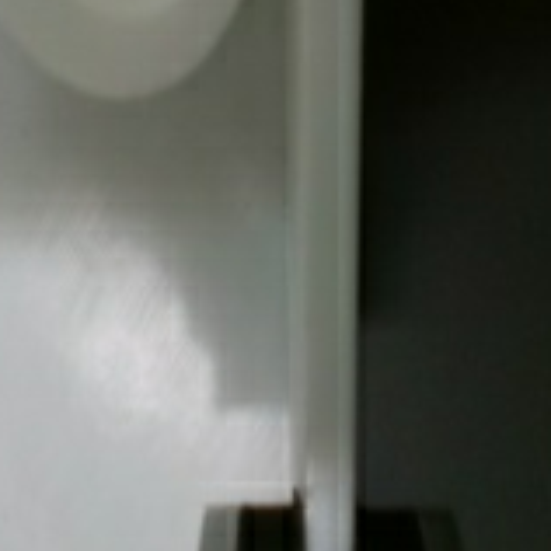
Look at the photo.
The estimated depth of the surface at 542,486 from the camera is 118 millimeters.
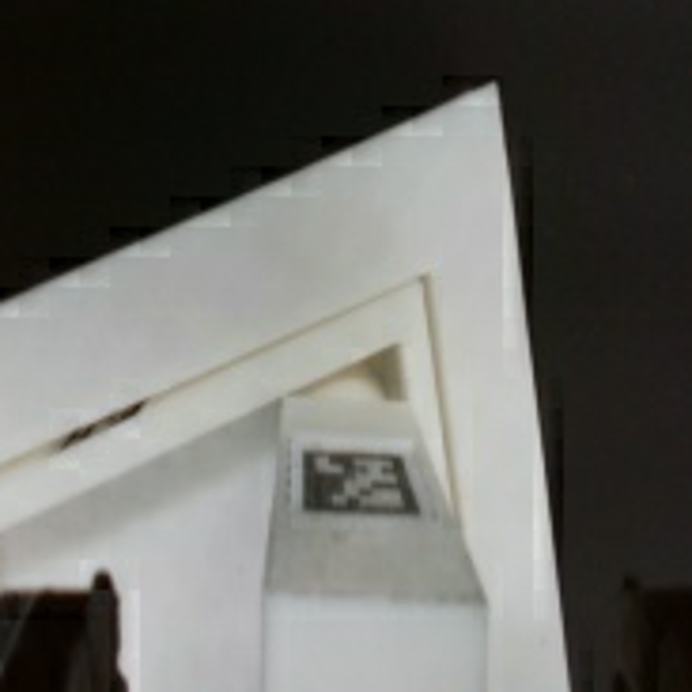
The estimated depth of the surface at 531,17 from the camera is 163 millimeters.
